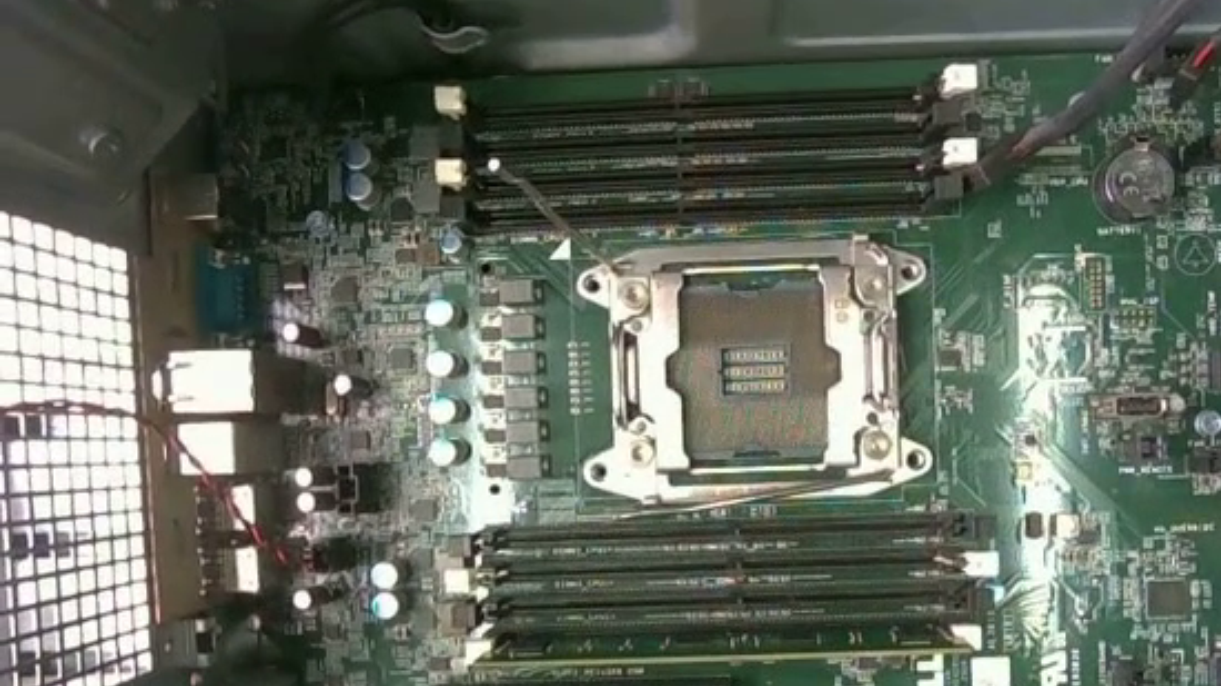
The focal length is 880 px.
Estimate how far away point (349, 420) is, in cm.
26.7
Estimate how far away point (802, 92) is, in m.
0.257
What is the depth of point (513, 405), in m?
0.260
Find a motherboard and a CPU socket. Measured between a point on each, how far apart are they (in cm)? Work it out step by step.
Motherboard: pixel (702, 420), depth ≈ 26.1 cm
CPU socket: pixel (758, 347), depth ≈ 26.1 cm
Offset across the image ≈ 2.7 cm
Depth offset = 26.1 − 26.1 = 0.0 cm
Distance = √(offset across the image² + depth offset²) = √(2.7² + 0.0²) = 2.7 cm
